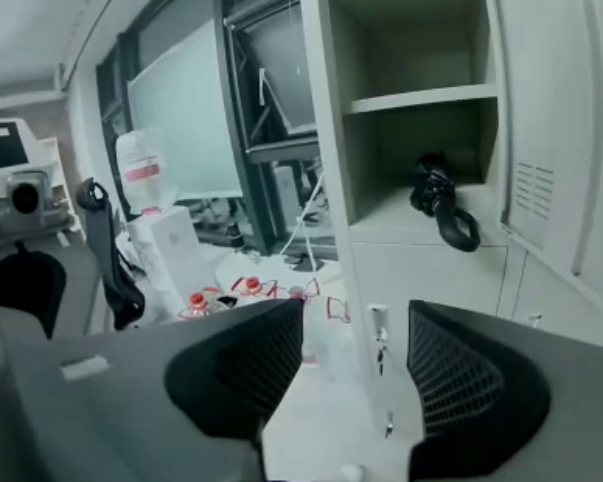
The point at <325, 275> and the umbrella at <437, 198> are eighty-six centimetres apart.
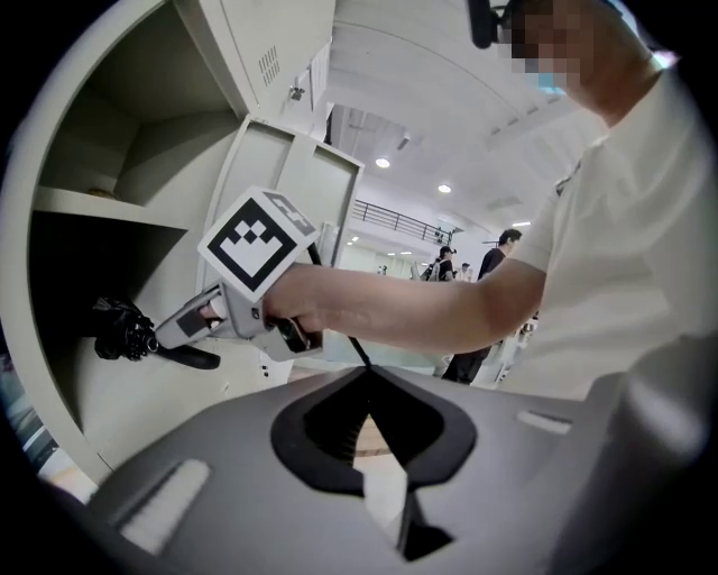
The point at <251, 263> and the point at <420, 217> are six hundred seventy-nine centimetres apart.
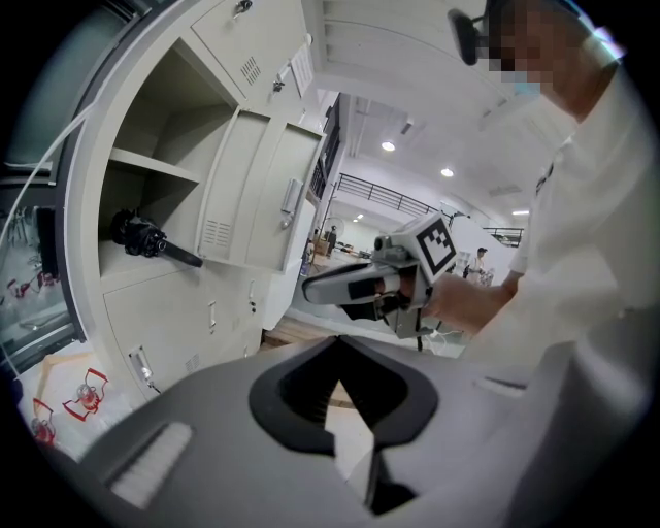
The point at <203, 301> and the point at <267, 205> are thirty-six centimetres apart.
